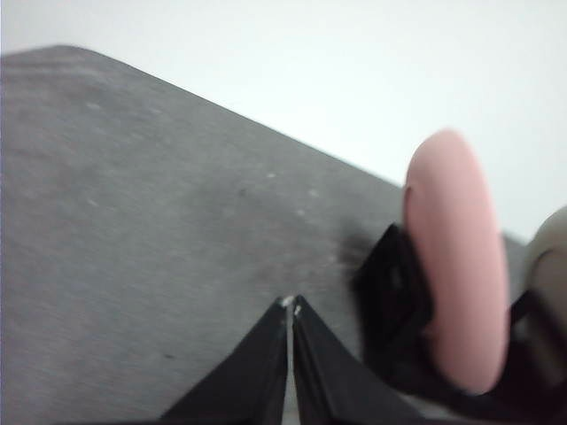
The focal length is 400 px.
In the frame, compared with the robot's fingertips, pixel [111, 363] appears lower.
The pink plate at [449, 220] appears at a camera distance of 0.252m.
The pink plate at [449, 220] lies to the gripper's right.
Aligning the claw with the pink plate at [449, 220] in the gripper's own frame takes 0.098m right and 0.022m down.
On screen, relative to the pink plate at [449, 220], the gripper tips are lower.
